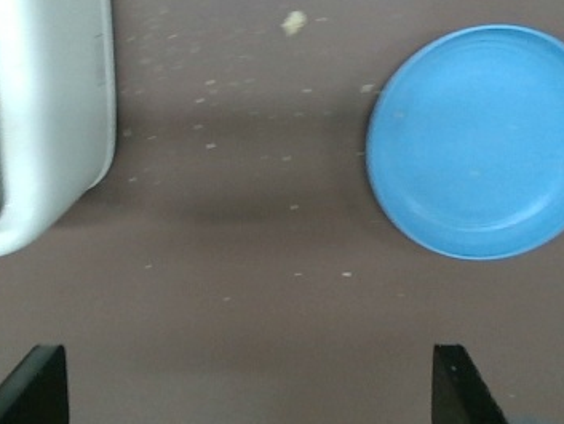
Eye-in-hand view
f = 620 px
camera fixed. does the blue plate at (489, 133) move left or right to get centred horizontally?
Left.
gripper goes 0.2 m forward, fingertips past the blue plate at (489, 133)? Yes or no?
No.
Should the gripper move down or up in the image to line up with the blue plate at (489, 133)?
Up.
